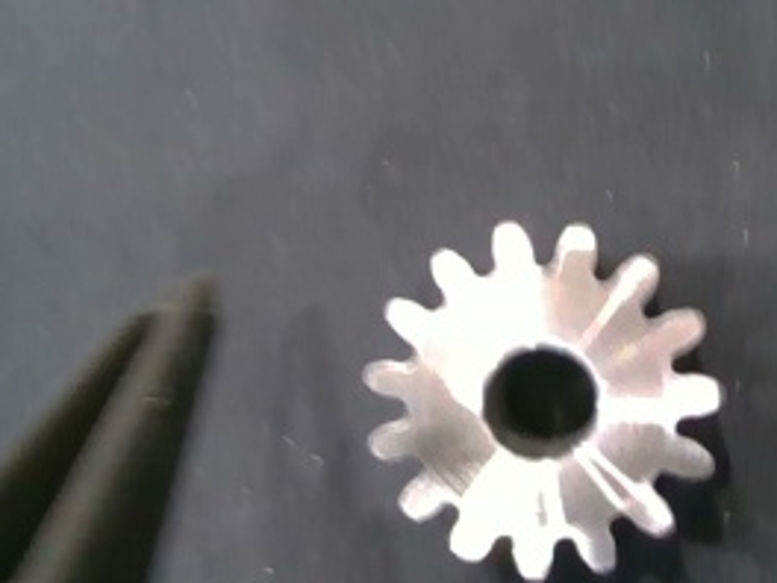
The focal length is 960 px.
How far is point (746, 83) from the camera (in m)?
0.163
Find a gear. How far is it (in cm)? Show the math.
Position in the image: (519, 413)
Edge pixels: (383, 395), (715, 408)
Size in pixels = sqrt((715 - 383)^2 + (408 - 395)^2) = 332 px
Real size ≈ 4.7 cm
Depth = focal length * real size / size in pixels = 960 * 4.7 / 332 = 13.6 cm
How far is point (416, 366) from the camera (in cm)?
13.9
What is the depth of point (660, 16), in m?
0.164
